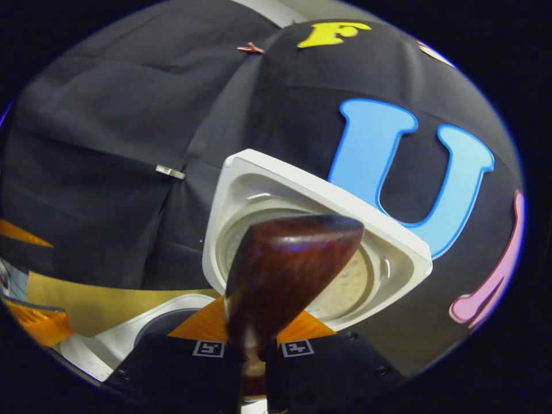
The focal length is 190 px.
> Can you tell if the point at (370,324) is more than 10 cm away from the camera?
1: No
2: Yes
2
> From the camera, how far is the point at (198,81)?
1: 29.5 cm
2: 60.3 cm
1
> Identify whichever of the point at (376,131) and the point at (162,128) lies farther from the camera.
1: the point at (376,131)
2: the point at (162,128)
2
> Does the point at (160,181) or the point at (260,349) sit farther from the camera?
1: the point at (160,181)
2: the point at (260,349)
1
> Where along the depth axis is the point at (267,122), counting from the camera?
1: 58.2 cm
2: 30.9 cm
2
